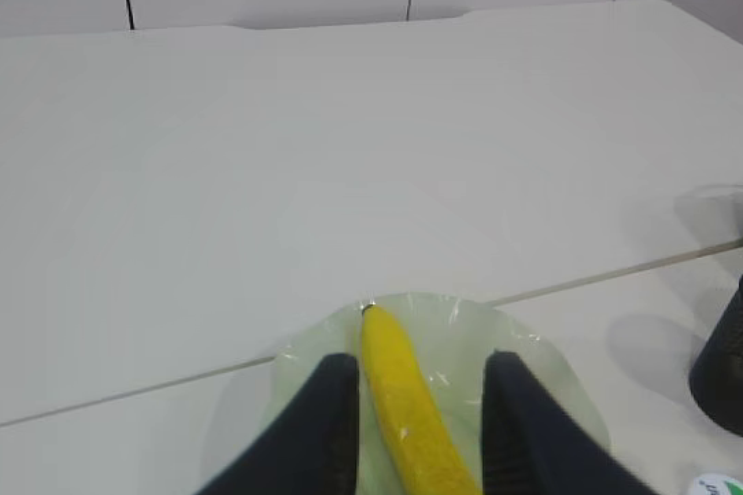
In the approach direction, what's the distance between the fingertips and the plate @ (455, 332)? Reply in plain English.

33.9 centimetres in the pointing direction.

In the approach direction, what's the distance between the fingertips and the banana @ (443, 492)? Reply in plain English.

21.5 centimetres in the pointing direction.

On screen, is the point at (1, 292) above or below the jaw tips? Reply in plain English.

The point at (1, 292) appears above the jaw tips in the photo.

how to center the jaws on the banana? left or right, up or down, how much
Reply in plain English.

Jog 1.6 centimetres right and 21.7 centimetres down.

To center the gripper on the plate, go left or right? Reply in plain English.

Looks like right.

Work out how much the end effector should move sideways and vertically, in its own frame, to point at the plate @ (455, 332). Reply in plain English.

It's 2.9 centimetres right and 18.2 centimetres down.

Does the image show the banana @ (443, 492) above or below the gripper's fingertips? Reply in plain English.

The banana @ (443, 492) appears below the gripper's fingertips in the image.

